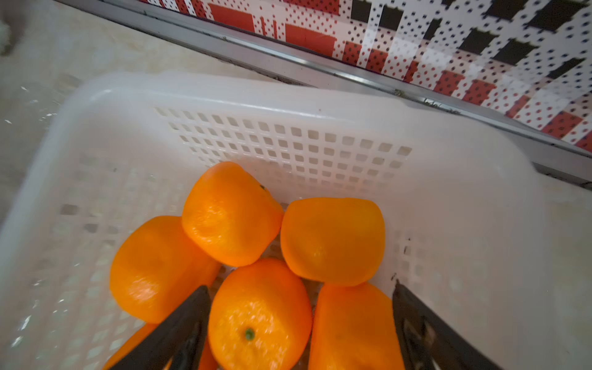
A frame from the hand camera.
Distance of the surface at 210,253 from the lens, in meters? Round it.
The z-distance from the camera to the surface at 210,253 is 0.14 m.

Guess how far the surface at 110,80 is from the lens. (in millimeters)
The camera is separated from the surface at 110,80 by 136 mm.

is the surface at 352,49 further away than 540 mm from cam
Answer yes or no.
No

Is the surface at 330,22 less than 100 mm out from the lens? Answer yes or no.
No

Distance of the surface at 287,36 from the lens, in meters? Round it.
Along the camera's viewing axis, the surface at 287,36 is 0.26 m out.

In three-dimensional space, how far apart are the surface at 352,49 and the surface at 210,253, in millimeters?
distance from the surface at 352,49 to the surface at 210,253 is roughly 246 mm

